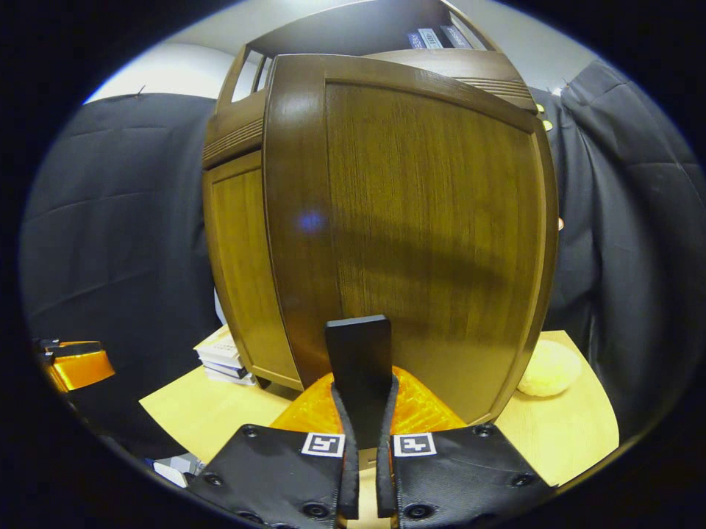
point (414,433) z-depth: 0.067 m
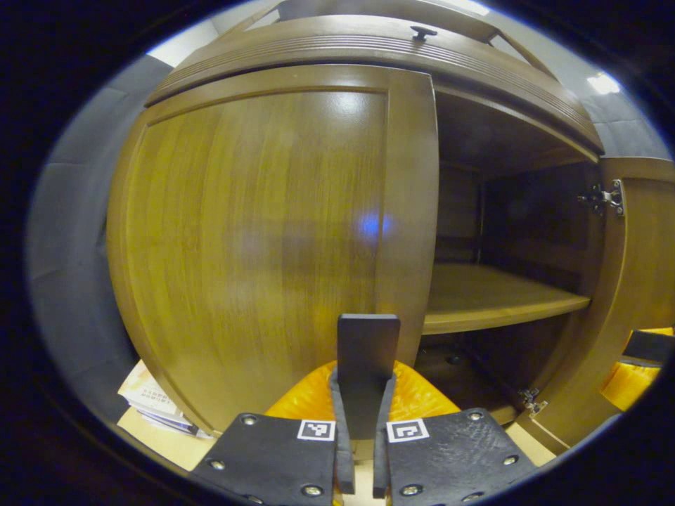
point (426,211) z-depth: 0.131 m
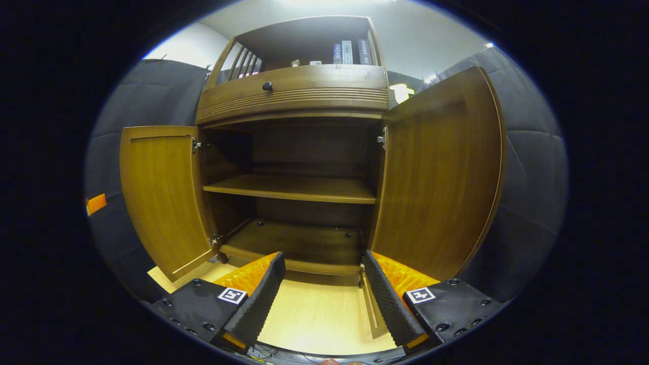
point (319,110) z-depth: 0.340 m
